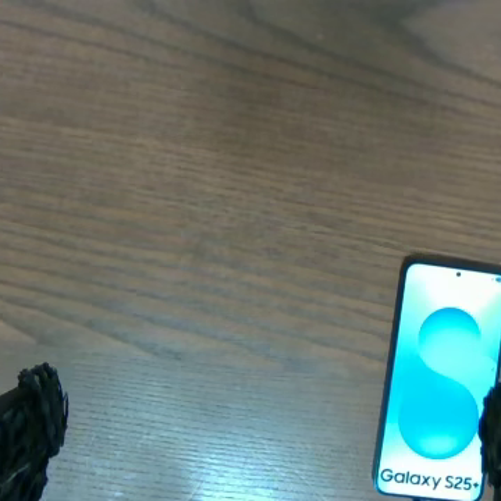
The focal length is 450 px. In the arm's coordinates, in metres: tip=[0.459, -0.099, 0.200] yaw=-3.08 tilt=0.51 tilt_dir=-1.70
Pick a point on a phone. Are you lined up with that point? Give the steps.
Phone: pixel (447, 336)
Spot straight below the gripper: (239, 313)
Error right in the picture ≈ 0.139 m
Error up in the picture ≈ -0.014 m
Picture right, in the arm's axes = (cos(yaw), sin(yaw)) = (cos(-3.08), sin(-3.08)) = (-0.998, -0.062)
Picture up, in the arm's axes = (-sin(yaw), cos(yaw)) = (0.062, -0.998)
Move = error right × picture right + error up × picture up = 0.139 × (-0.998, -0.062) + (-0.014) × (0.062, -0.998) = (-0.140, 0.005) m
Goal = tip + move = (0.459, -0.099) + (-0.140, 0.005) = (0.319, -0.094) m
Distance to move = √((-0.140)² + 0.005²) = 0.140 m
Lined up (within 0.02 m)? 0.140 ≥ 0.02, so no
